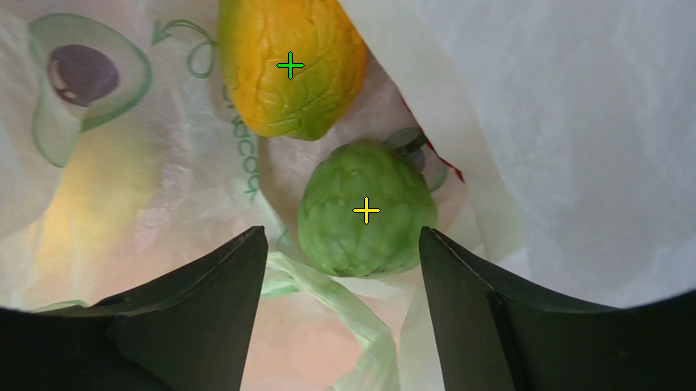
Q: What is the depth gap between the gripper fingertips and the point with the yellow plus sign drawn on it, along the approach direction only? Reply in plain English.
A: Measured along the approach axis, the fingertips are short of the point with the yellow plus sign drawn on it by 0.8 cm.
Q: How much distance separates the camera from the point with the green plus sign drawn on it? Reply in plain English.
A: Measured from the camera, the point with the green plus sign drawn on it is 12.5 cm away.
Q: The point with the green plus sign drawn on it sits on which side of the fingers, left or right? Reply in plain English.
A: To bring the tool in line with the point with the green plus sign drawn on it, nudge it left.
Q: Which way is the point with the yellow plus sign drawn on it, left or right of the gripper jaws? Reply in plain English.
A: Horizontally, the point with the yellow plus sign drawn on it is offset from the gripper to the right.
